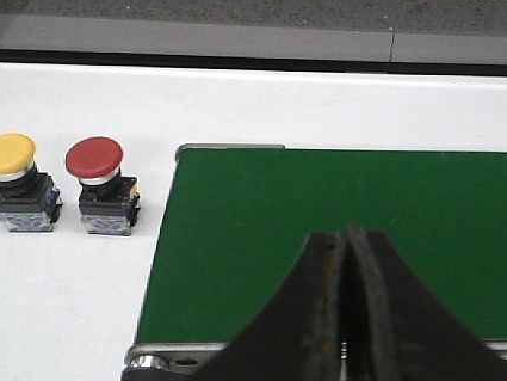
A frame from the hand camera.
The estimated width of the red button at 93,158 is 37 millimeters.
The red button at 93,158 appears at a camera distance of 410 millimeters.
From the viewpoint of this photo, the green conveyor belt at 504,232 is 388 millimeters away.
